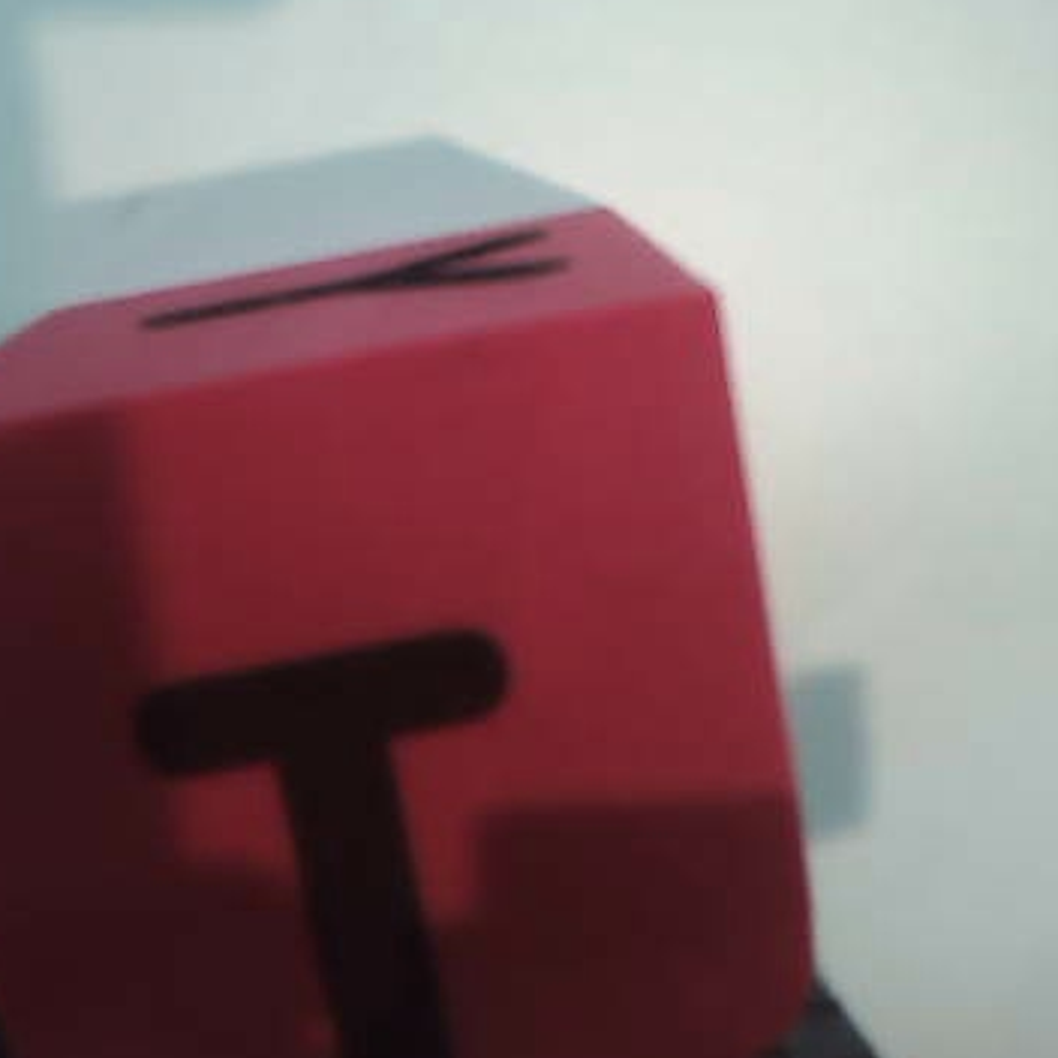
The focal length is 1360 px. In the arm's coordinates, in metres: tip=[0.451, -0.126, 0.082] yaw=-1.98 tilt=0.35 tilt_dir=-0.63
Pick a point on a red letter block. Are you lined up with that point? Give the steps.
Red letter block: at (311, 602)
Where the gripper would land: (427, 956)
Gap right in the picture ~ -0.006 m
Gap up in the picture ~ 0.031 m
Picture right, in the arm's axes = (cos(yaw), sin(yaw)) = (cos(-1.98), sin(-1.98)) = (-0.398, -0.917)
Picture up, in the arm's axes = (-sin(yaw), cos(yaw)) = (0.917, -0.398)
Move = gap right * picture right + gap up * picture up = -0.006 * (-0.398, -0.917) + 0.031 * (0.917, -0.398) = (0.031, -0.007) m
Goal = tip + move = (0.451, -0.126) + (0.031, -0.007) = (0.482, -0.133) m
Distance to move = sqrt(0.031**2 + (-0.007)**2) = 0.032 m
Lined up (within 0.02 m)? 0.032 >= 0.02, so no
